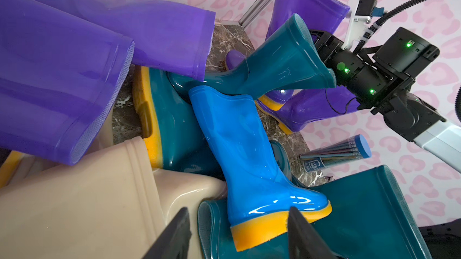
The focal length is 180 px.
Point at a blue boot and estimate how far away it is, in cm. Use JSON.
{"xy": [263, 195], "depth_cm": 26.9}
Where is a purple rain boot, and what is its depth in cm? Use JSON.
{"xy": [323, 12], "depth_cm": 40.0}
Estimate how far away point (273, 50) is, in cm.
33.5
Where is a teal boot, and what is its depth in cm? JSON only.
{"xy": [285, 64], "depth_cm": 33.3}
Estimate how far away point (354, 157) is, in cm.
55.1
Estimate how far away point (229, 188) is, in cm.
27.2
